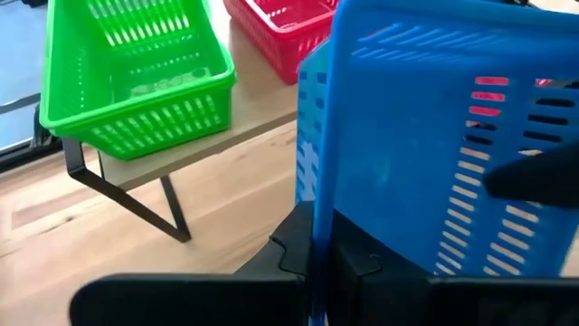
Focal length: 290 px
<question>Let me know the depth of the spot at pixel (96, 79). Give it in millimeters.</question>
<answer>~239 millimetres</answer>
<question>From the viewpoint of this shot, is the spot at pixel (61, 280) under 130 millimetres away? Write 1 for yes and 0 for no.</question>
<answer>0</answer>
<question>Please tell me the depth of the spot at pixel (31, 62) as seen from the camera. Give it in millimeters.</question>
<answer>~1804 millimetres</answer>
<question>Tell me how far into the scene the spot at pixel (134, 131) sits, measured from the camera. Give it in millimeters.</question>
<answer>~193 millimetres</answer>
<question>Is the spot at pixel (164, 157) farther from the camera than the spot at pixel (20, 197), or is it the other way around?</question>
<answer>the spot at pixel (20, 197)</answer>
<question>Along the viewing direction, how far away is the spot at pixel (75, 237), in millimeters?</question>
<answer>~348 millimetres</answer>
